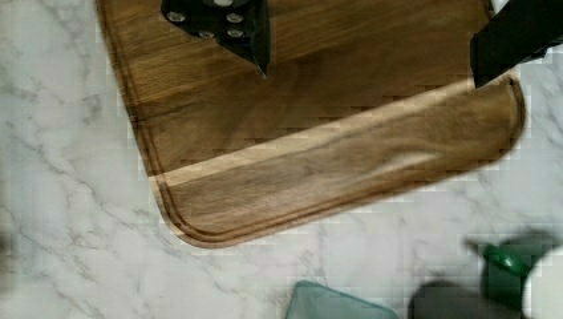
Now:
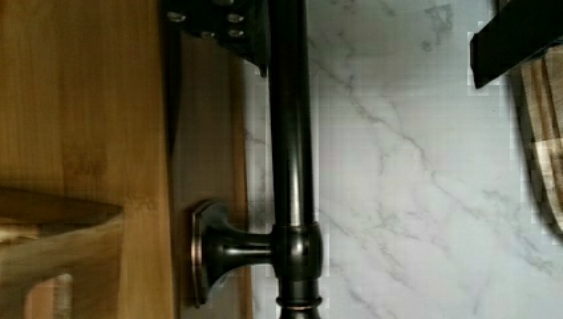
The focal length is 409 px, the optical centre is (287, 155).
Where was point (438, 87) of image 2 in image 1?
[98, 147]
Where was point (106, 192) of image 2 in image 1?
out of view
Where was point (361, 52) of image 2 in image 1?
[45, 128]
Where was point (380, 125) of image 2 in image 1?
[63, 176]
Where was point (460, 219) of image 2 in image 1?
[122, 231]
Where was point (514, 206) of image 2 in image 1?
[153, 218]
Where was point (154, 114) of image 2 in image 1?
out of view
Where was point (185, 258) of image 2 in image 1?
out of view
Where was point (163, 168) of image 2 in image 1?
out of view
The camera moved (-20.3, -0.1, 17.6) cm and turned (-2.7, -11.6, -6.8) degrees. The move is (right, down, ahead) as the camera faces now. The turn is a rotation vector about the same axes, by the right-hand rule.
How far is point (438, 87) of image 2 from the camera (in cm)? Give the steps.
Match in image 1: (98, 147)
Lens distortion: small
Corrected for the turn = (98, 147) rotated by (2.7, 11.6, 6.8) degrees = (194, 113)
Parallax in x = 194 - 438 = -244 px
Pixels from centre = 194 - 287 = -93 px
Depth = (focal length * move right - pixels from centre * move ahead) / parallax = (409 * (-20.3) - (-93) * 17.6) / (-244) = (-8302.7 - (-1636.8)) / (-244) = -6665.9 / (-244) = 27.3 cm
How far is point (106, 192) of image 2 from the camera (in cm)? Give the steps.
Match in image 1: out of view, so can't triangulate
Depth by eye: about 17.8 cm
